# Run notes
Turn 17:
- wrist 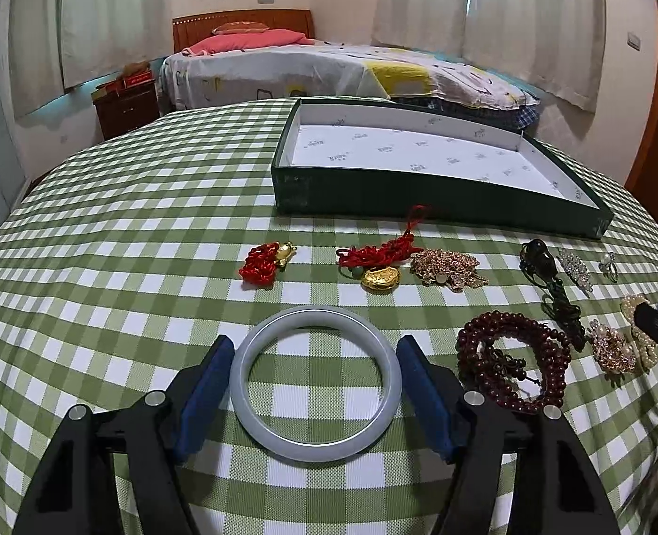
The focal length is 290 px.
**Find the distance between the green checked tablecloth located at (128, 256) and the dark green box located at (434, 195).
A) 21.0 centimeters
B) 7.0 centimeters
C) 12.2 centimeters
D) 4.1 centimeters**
A

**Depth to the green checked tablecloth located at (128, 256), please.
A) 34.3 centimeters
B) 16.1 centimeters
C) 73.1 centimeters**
B

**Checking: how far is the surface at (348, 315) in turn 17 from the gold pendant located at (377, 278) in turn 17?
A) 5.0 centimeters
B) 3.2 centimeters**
B

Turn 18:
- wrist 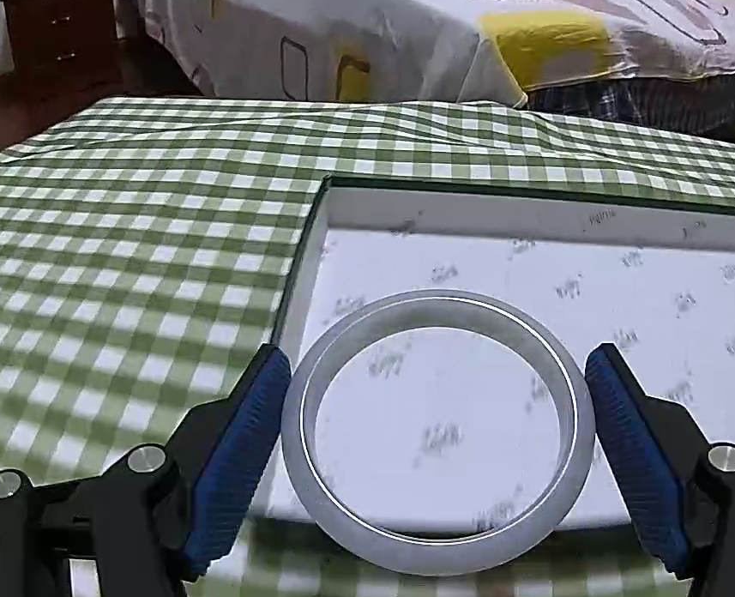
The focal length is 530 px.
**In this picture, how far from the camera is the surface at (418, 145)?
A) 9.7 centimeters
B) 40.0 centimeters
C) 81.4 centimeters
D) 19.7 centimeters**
B

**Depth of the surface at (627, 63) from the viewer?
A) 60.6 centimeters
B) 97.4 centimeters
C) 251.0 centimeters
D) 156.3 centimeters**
A

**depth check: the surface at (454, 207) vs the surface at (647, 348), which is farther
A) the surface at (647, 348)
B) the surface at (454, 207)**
B

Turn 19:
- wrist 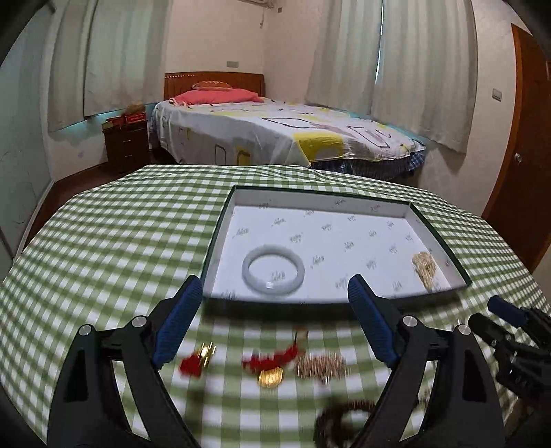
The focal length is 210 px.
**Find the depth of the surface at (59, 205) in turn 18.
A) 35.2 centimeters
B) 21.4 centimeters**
A

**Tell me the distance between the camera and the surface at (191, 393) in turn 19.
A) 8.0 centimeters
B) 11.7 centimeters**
B

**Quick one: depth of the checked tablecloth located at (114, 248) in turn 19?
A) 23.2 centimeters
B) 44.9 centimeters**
A

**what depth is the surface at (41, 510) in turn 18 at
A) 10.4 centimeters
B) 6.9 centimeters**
B

